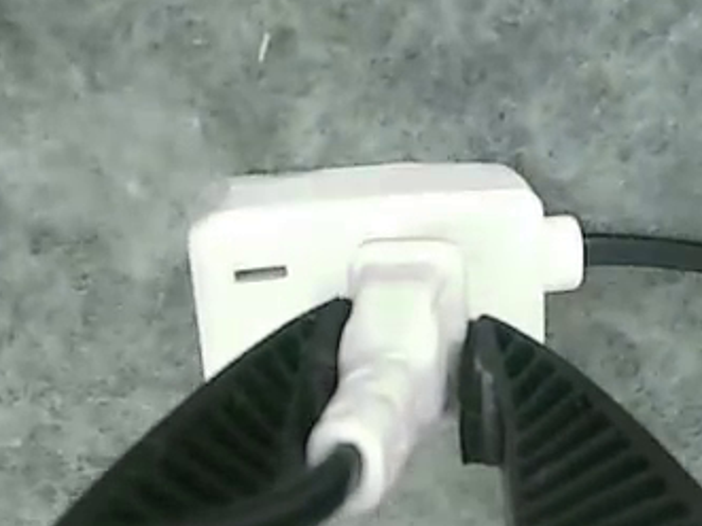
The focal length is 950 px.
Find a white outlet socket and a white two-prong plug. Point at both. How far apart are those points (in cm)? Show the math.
White outlet socket: pixel (361, 240), depth ≈ 12.7 cm
White two-prong plug: pixel (397, 361), depth ≈ 10.8 cm
Gap in the image plane ≈ 1.4 cm
Depth gap = 12.7 - 10.8 = 1.9 cm
Distance = sqrt(gap in the image plane^2 + depth gap^2) = sqrt(1.4^2 + 1.9^2) = 2.4 cm
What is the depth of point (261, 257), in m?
0.13
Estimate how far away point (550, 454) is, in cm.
10.1
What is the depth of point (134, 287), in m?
0.14
